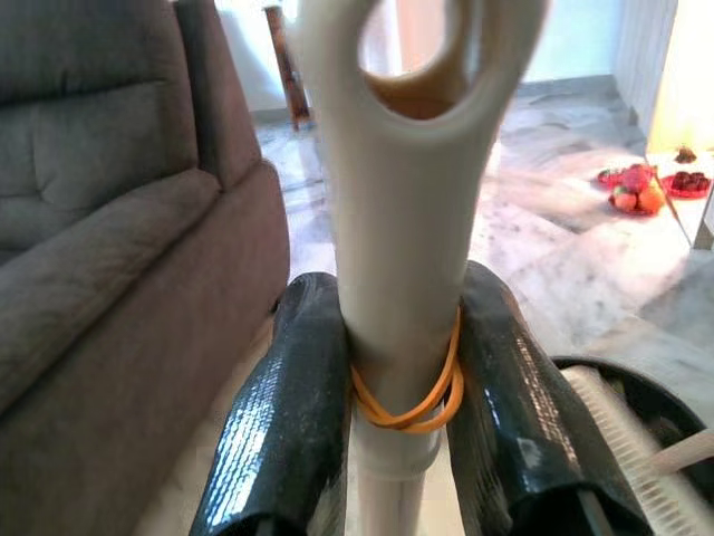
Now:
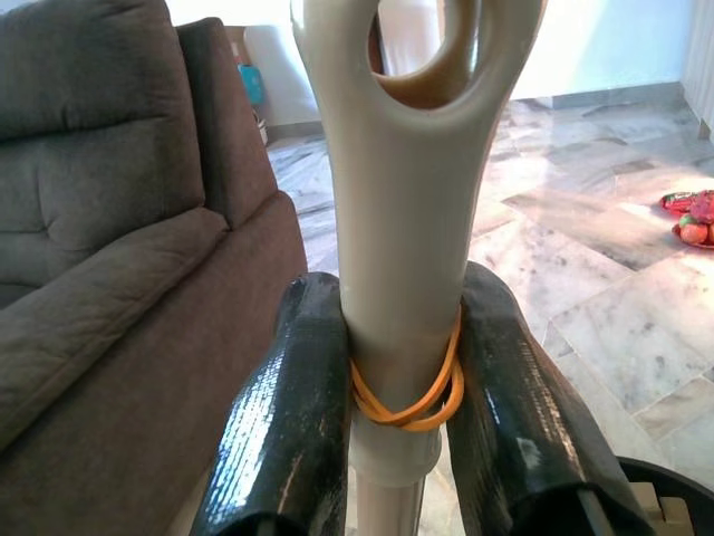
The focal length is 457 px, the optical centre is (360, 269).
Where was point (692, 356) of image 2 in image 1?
[625, 300]
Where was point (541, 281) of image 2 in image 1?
[499, 245]
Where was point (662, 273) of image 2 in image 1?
[600, 235]
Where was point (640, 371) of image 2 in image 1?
[584, 314]
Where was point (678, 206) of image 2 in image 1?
[612, 179]
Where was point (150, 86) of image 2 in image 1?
[150, 52]
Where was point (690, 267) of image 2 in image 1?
[622, 229]
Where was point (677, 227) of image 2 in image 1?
[612, 197]
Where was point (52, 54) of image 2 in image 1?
[52, 18]
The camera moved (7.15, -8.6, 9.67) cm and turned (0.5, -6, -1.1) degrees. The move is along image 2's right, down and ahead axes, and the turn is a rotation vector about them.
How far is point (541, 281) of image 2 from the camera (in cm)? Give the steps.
Same point in image 1: (499, 245)
Lens distortion: small
Without the rotation = (499, 245) rotated by (-0.5, 6, 1.1) degrees = (554, 251)
Parallax in y = 251 - 281 = -30 px
Pixels from centre = 251 - 269 = -18 px
Depth = (focal length * move down - pixels from centre * move ahead) / parallax = (457 * (-8.6) - (-18) * 9.67) / (-30) = (-3930.2 - (-174.06)) / (-30) = -3756.14 / (-30) = 125.2 cm
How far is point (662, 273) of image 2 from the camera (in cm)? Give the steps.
Same point in image 1: (600, 235)
Lens distortion: small
Without the rotation = (600, 235) rotated by (-0.5, 6, 1.1) degrees = (665, 242)
Parallax in y = 242 - 273 = -31 px
Pixels from centre = 242 - 269 = -27 px
Depth = (focal length * move down - pixels from centre * move ahead) / parallax = (457 * (-8.6) - (-27) * 9.67) / (-31) = (-3930.2 - (-261.09)) / (-31) = -3669.11 / (-31) = 118.4 cm
